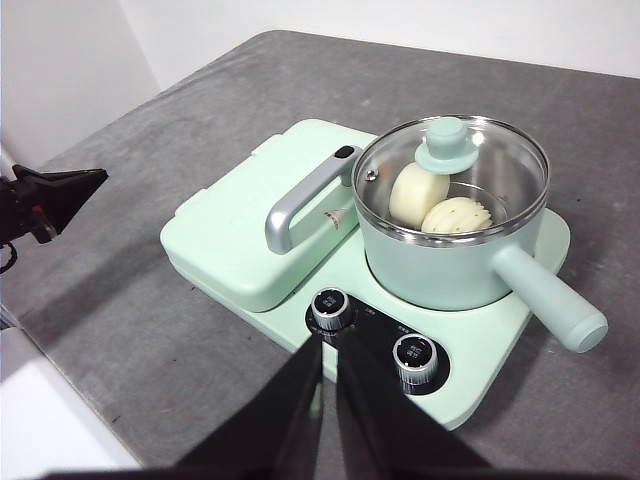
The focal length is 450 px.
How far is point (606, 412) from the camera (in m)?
0.357
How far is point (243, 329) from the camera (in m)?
0.474
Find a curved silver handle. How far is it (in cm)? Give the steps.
Location: (338, 164)
Edge pixels: (267, 243), (356, 146)
Size in the image = √((356 − 267)² + (243 − 146)²) = 132 px
Physical size ≈ 13.3 cm
Depth = focal length × physical size ÷ size in the image = 450 × 13.3 ÷ 132 = 45.3 cm
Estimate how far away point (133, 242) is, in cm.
60.7
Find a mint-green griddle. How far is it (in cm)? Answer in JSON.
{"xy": [214, 242], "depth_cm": 44.7}
